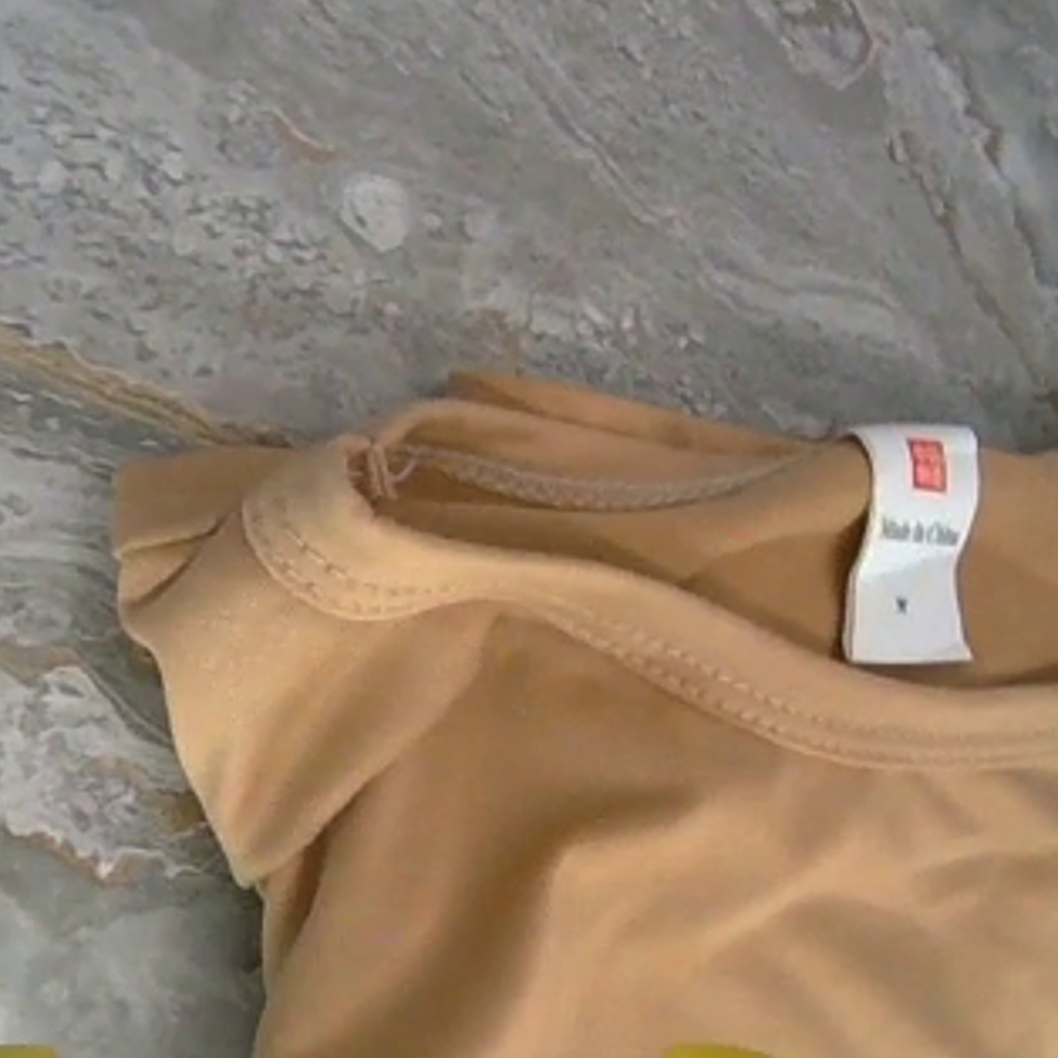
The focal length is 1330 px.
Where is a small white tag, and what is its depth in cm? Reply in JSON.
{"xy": [924, 466], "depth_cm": 18.8}
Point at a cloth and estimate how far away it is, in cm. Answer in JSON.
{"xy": [550, 773], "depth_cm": 16.6}
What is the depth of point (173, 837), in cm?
16.9
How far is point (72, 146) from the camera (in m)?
0.16
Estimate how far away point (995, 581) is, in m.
0.20
